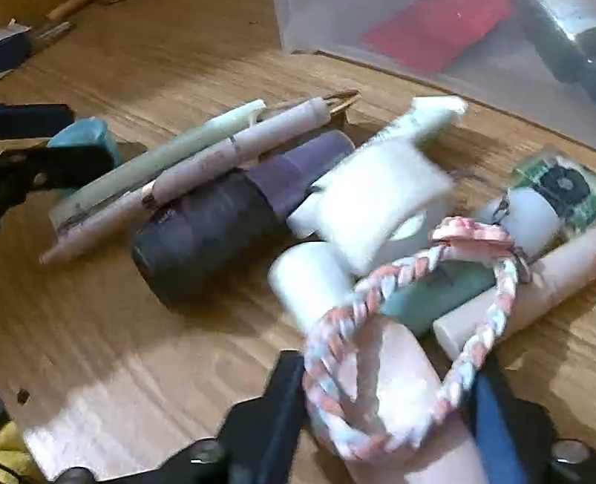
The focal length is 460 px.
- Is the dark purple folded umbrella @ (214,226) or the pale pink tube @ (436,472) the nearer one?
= pale pink tube
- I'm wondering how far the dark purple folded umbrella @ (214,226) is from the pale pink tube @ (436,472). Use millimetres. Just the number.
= 97
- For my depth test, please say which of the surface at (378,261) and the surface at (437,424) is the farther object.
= surface at (378,261)
